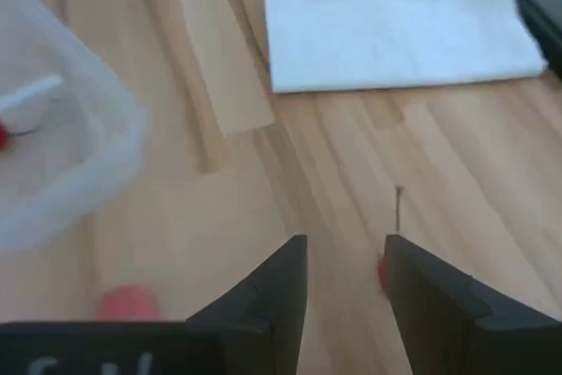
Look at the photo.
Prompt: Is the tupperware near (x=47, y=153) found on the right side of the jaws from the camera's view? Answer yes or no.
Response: No.

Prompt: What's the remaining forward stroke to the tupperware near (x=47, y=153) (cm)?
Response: 13.1 cm.

